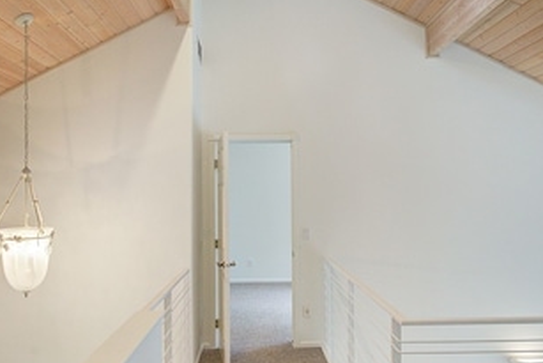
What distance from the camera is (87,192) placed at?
152 inches

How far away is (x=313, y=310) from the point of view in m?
4.46

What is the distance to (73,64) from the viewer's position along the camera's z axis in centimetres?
388

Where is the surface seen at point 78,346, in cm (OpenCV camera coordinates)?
(-167, 142, 381)

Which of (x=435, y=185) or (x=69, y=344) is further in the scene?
(x=435, y=185)

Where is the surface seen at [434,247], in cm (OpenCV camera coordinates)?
(160, 65, 446)

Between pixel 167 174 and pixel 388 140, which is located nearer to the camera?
pixel 167 174

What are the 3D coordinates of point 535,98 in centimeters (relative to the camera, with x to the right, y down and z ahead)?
(257, -80, 450)

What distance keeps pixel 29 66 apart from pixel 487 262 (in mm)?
4522

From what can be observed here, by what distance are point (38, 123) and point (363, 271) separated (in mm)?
3305

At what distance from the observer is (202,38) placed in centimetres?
454

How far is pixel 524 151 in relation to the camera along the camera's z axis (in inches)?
177

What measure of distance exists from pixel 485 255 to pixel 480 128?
1.25 m

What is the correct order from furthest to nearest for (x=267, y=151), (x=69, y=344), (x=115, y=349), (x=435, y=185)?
1. (x=267, y=151)
2. (x=435, y=185)
3. (x=69, y=344)
4. (x=115, y=349)

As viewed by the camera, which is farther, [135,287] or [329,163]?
[329,163]

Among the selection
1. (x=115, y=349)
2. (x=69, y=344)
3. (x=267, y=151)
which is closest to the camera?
(x=115, y=349)

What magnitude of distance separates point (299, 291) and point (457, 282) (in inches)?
60.7

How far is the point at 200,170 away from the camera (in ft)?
14.5

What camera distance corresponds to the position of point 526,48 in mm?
4083

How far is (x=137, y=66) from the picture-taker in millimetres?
3876

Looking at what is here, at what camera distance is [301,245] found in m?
4.49

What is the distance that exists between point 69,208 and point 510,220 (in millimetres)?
4130

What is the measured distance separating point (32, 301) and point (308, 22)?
3.67 m
